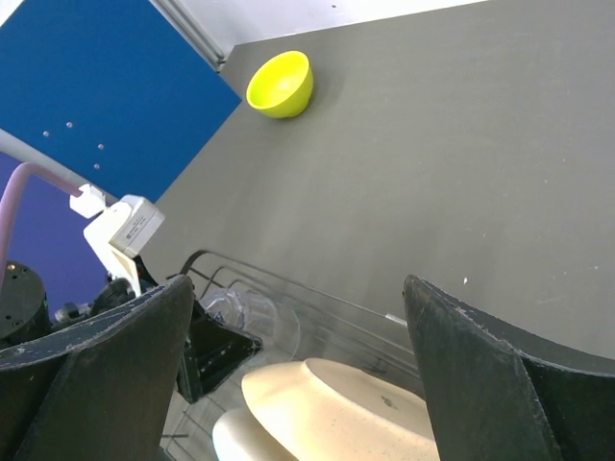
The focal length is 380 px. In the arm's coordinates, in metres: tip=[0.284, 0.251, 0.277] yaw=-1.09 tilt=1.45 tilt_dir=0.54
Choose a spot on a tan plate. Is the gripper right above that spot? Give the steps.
Tan plate: pixel (328, 410)
Spot straight below the gripper: (438, 388)
Offset right in the picture ≈ -0.024 m
Offset up in the picture ≈ -0.036 m
Picture right, in the arm's axes = (cos(yaw), sin(yaw)) = (cos(-1.09), sin(-1.09)) = (0.462, -0.887)
Picture up, in the arm's axes = (-sin(yaw), cos(yaw)) = (0.887, 0.462)
Move = offset right · picture right + offset up · picture up = -0.024 · (0.462, -0.887) + (-0.036) · (0.887, 0.462) = (-0.043, 0.005) m
Target = tip + move = (0.284, 0.251) + (-0.043, 0.005) = (0.241, 0.256) m
Length of the move = √((-0.043)² + 0.005²) = 0.043 m
Lined up (within 0.02 m)? 0.043 ≥ 0.02, so no
